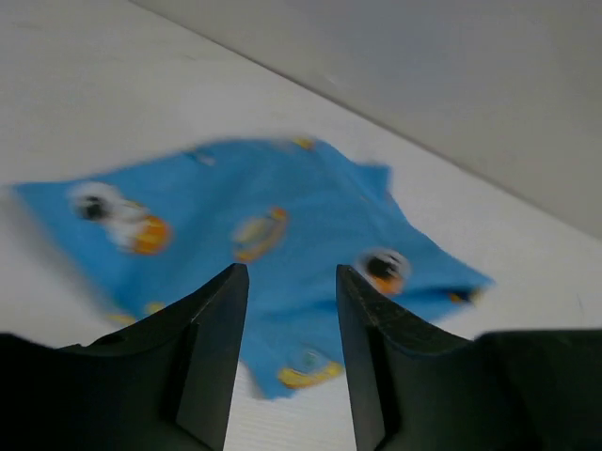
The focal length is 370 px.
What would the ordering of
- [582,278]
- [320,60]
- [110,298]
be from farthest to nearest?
1. [582,278]
2. [320,60]
3. [110,298]

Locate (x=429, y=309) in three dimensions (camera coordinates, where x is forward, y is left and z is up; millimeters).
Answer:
(420, -144, -90)

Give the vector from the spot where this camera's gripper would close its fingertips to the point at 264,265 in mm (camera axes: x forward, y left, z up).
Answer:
(205, 31, -17)

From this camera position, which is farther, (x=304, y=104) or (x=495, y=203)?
(x=495, y=203)

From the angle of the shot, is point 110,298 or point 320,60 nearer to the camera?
point 110,298

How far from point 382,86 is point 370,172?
94 mm

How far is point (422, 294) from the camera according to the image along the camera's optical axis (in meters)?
0.419

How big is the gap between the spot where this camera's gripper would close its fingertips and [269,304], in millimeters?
208

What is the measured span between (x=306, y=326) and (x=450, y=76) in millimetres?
289

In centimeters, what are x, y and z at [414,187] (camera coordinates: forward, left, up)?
(44.9, -13.5, 5.3)

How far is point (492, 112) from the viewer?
0.406 metres

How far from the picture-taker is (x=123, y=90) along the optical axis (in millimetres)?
330

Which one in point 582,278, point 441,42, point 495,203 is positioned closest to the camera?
point 441,42

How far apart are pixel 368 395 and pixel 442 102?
1.305 ft

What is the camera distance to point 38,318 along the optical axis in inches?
10.85

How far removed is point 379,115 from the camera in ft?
1.461

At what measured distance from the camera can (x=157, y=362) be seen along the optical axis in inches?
2.53

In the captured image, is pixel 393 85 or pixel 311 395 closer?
pixel 311 395

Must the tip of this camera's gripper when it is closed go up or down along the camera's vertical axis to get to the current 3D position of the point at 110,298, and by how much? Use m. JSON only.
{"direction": "down", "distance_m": 0.039}

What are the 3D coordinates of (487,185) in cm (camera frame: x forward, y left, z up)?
(50.3, -25.3, 6.2)

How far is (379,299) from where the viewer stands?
102mm

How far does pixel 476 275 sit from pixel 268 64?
1.170ft

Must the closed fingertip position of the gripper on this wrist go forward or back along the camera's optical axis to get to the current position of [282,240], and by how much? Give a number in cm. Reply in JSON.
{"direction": "forward", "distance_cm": 21.6}

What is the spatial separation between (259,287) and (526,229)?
1.317 ft

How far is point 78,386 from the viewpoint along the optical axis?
48mm

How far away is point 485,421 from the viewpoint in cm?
3.7

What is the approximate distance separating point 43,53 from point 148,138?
4.21 inches
